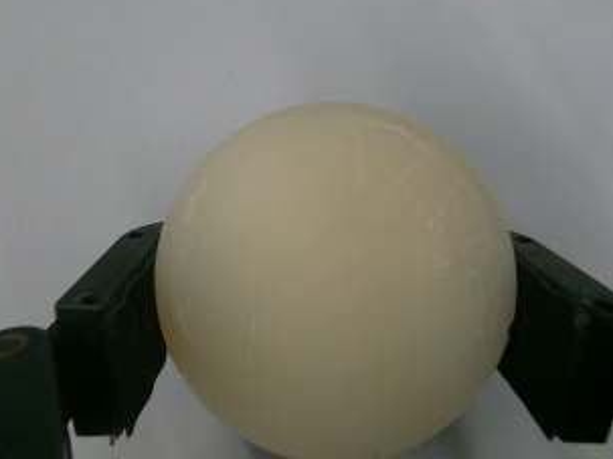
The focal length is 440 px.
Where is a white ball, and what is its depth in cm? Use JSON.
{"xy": [336, 257], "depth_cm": 6.8}
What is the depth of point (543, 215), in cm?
11.9
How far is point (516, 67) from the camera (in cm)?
12.8
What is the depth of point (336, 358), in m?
0.068
